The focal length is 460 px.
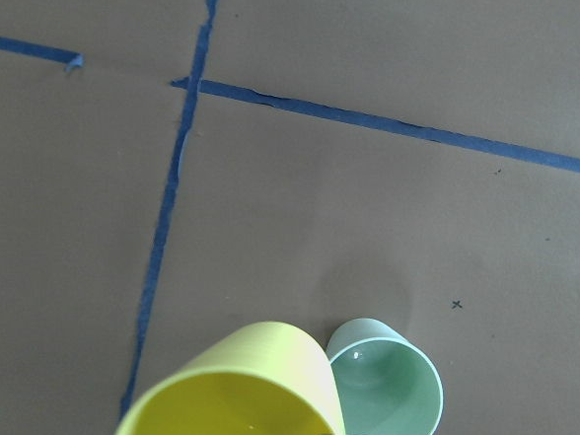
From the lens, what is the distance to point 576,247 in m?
0.35

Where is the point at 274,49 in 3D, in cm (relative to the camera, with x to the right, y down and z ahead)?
(-1.2, -12.8, 34.9)

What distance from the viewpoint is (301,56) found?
348 mm

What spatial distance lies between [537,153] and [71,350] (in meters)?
0.40

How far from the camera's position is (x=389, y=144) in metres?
0.35

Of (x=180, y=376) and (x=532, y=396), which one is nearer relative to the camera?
(x=180, y=376)

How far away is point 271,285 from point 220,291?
0.04 m

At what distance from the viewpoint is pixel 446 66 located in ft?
1.13

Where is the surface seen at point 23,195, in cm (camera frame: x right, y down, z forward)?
(-21.0, -1.7, 36.3)

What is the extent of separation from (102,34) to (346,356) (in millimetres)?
311

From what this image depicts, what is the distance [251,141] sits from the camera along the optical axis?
1.157 ft

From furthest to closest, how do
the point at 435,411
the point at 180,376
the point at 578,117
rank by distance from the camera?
the point at 578,117 > the point at 435,411 > the point at 180,376

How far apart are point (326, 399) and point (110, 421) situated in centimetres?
27.3

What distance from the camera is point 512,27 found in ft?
1.11

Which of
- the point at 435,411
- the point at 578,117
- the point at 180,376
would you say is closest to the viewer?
the point at 180,376

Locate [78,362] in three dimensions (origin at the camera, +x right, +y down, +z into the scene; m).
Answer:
(-0.168, 0.116, 0.367)

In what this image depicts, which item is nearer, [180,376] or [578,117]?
[180,376]

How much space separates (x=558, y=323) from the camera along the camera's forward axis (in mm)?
349

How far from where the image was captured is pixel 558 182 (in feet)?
1.13

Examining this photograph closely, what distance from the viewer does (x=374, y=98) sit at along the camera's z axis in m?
0.35

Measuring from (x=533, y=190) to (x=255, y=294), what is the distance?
0.747ft

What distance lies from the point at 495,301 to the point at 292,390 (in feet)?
0.82
